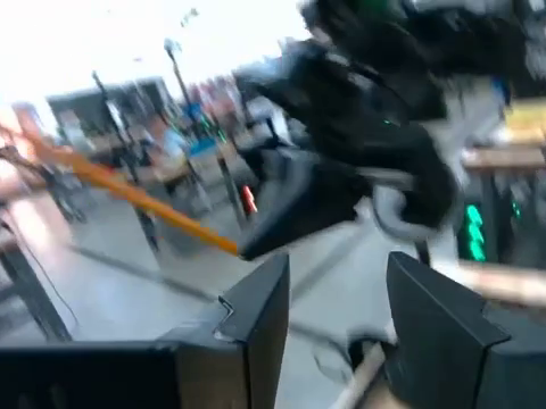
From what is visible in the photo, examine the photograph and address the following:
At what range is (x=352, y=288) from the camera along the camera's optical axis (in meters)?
2.491

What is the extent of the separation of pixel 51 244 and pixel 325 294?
4.227 metres

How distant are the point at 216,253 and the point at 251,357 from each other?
11.695ft

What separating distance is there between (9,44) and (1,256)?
2609 millimetres

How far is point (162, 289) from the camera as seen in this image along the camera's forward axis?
3.211m

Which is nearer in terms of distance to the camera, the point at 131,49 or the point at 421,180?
the point at 421,180

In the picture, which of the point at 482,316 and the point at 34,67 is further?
the point at 34,67

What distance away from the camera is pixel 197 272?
333.4 centimetres

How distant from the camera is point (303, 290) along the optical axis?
8.568 feet

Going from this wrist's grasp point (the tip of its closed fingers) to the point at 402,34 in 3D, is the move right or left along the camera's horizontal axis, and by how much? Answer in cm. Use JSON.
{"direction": "right", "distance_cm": 5.3}

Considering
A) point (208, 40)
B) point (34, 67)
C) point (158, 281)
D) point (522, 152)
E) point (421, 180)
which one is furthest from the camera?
point (208, 40)

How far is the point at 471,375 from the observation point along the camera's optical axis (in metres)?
0.059

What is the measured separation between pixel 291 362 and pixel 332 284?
741mm

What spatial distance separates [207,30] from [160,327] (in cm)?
354.7

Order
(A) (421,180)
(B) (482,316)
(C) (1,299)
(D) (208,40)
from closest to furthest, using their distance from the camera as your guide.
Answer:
1. (B) (482,316)
2. (A) (421,180)
3. (C) (1,299)
4. (D) (208,40)

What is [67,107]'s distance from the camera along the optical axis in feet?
13.636

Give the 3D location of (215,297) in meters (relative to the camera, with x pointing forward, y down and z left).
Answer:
(2.849, 0.704, 0.426)

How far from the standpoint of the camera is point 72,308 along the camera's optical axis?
3.282m

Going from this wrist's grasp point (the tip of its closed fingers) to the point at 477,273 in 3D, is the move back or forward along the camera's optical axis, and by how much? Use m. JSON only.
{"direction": "forward", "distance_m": 0.696}

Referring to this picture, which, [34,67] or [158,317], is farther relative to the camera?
[34,67]

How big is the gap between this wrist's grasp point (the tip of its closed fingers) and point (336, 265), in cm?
278.3

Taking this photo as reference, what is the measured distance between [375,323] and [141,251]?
2859 mm

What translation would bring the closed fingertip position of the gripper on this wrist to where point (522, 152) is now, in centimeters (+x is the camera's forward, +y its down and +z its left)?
(136.5, -24.3, -105.2)

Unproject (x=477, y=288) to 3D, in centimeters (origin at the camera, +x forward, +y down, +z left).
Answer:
(75.0, 18.1, -44.1)

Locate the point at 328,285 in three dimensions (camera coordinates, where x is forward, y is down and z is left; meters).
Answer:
(2.580, 0.576, -0.396)

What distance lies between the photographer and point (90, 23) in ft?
13.901

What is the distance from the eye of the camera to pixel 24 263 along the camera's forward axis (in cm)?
265.4
